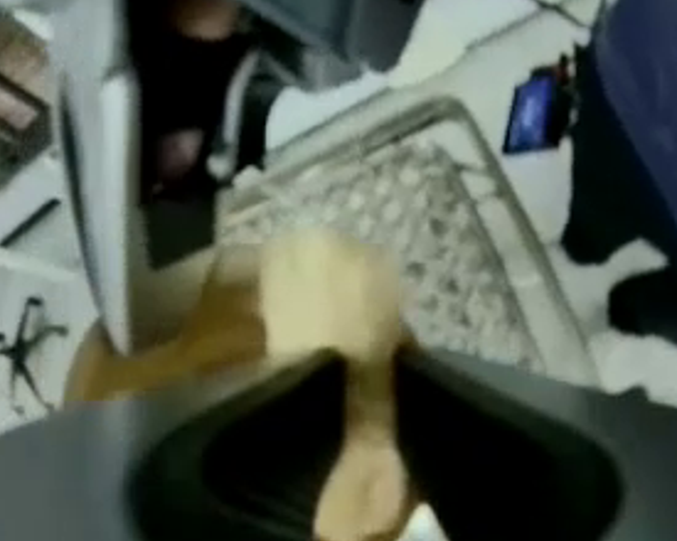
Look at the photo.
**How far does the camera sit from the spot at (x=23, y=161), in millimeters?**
1046 millimeters

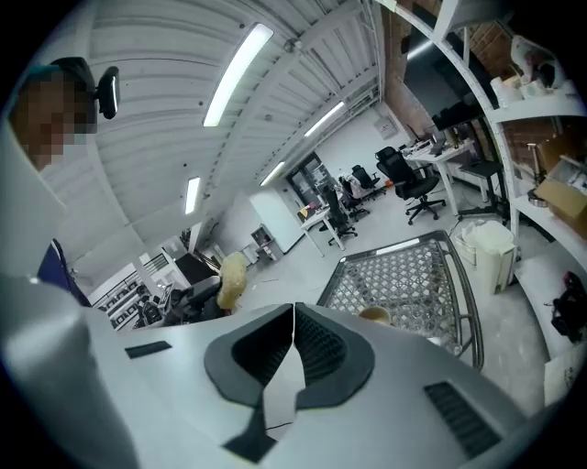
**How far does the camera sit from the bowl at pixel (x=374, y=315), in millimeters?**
376 millimeters

